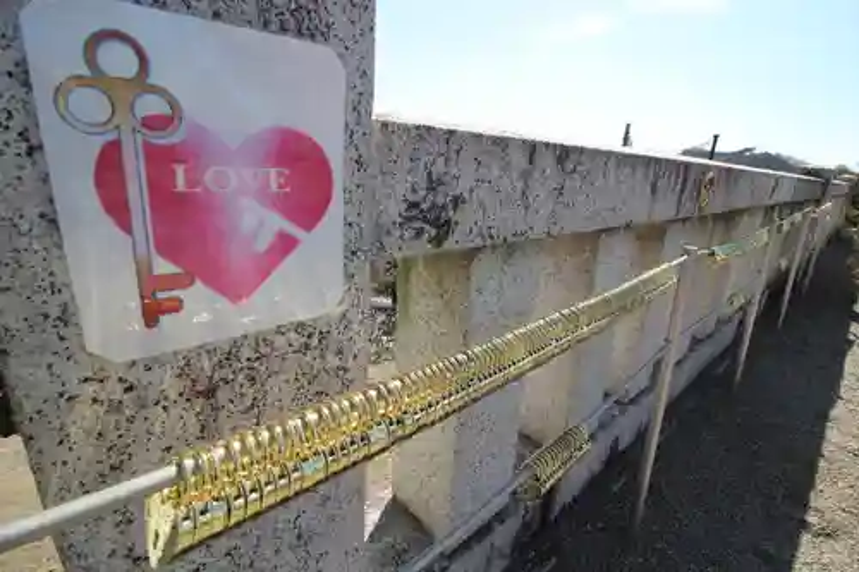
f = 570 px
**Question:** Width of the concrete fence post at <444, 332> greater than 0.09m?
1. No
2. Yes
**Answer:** 2

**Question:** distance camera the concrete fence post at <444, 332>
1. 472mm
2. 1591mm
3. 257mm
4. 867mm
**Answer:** 4

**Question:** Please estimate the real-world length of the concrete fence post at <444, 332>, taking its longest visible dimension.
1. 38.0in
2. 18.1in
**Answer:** 2

